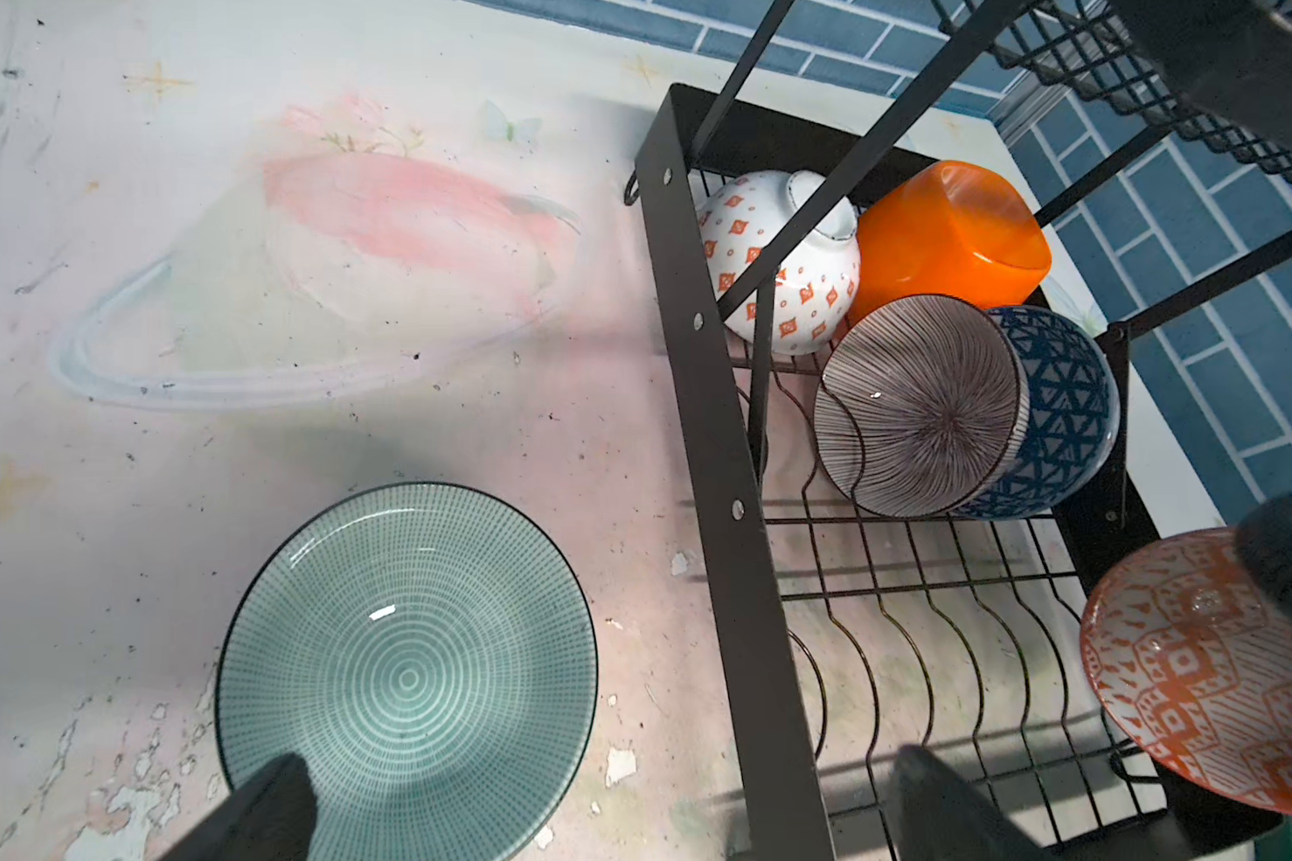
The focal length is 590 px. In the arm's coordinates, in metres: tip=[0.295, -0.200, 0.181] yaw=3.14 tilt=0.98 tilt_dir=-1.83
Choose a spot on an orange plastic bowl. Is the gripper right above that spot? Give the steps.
Orange plastic bowl: at (950, 234)
Spot straight below the gripper: (448, 768)
Error right in the image ≈ 0.254 m
Error up in the image ≈ 0.254 m
Image right, in the arm's axes = (cos(yaw), sin(yaw)) = (cos(3.14), sin(3.14)) = (-1.000, 0.002)
Image up, in the arm's axes = (-sin(yaw), cos(yaw)) = (-0.002, -1.000)
Move = error right · image right + error up · image up = 0.254 · (-1.000, 0.002) + 0.254 · (-0.002, -1.000) = (-0.255, -0.253) m
New position = tip + move = (0.295, -0.200) + (-0.255, -0.253) = (0.040, -0.453) m
Distance to move = √((-0.255)² + (-0.253)²) = 0.359 m
Lined up (within 0.02 m)? 0.359 ≥ 0.02, so no
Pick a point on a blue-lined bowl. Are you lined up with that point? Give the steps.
Blue-lined bowl: at (1068, 406)
Spot straight below the gripper: (448, 768)
Error right in the image ≈ 0.293 m
Error up in the image ≈ 0.151 m
Image right, in the arm's axes = (cos(yaw), sin(yaw)) = (cos(3.14), sin(3.14)) = (-1.000, 0.002)
Image up, in the arm's axes = (-sin(yaw), cos(yaw)) = (-0.002, -1.000)
Move = error right · image right + error up · image up = 0.293 · (-1.000, 0.002) + 0.151 · (-0.002, -1.000) = (-0.293, -0.150) m
New position = tip + move = (0.295, -0.200) + (-0.293, -0.150) = (0.002, -0.350) m
Distance to move = √((-0.293)² + (-0.150)²) = 0.329 m
Lined up (within 0.02 m)? 0.329 ≥ 0.02, so no
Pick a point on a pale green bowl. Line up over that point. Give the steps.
Pale green bowl: at (404, 680)
Spot straight below the gripper: (448, 768)
Error right in the image ≈ -0.018 m
Error up in the image ≈ 0.027 m
Image right, in the arm's axes = (cos(yaw), sin(yaw)) = (cos(3.14), sin(3.14)) = (-1.000, 0.002)
Image up, in the arm's axes = (-sin(yaw), cos(yaw)) = (-0.002, -1.000)
Move = error right · image right + error up · image up = -0.018 · (-1.000, 0.002) + 0.027 · (-0.002, -1.000) = (0.018, -0.027) m
New position = tip + move = (0.295, -0.200) + (0.018, -0.027) = (0.313, -0.227) m
Distance to move = √(0.018² + (-0.027)²) = 0.032 m
Lined up to begin with (within 0.02 m)? 0.032 ≥ 0.02, so no
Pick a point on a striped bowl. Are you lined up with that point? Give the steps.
Striped bowl: at (913, 406)
Spot straight below the gripper: (448, 768)
Error right in the image ≈ 0.259 m
Error up in the image ≈ 0.176 m
Image right, in the arm's axes = (cos(yaw), sin(yaw)) = (cos(3.14), sin(3.14)) = (-1.000, 0.002)
Image up, in the arm's axes = (-sin(yaw), cos(yaw)) = (-0.002, -1.000)
Move = error right · image right + error up · image up = 0.259 · (-1.000, 0.002) + 0.176 · (-0.002, -1.000) = (-0.259, -0.175) m
New position = tip + move = (0.295, -0.200) + (-0.259, -0.175) = (0.036, -0.375) m
Distance to move = √((-0.259)² + (-0.175)²) = 0.313 m
Lined up (within 0.02 m)? 0.313 ≥ 0.02, so no
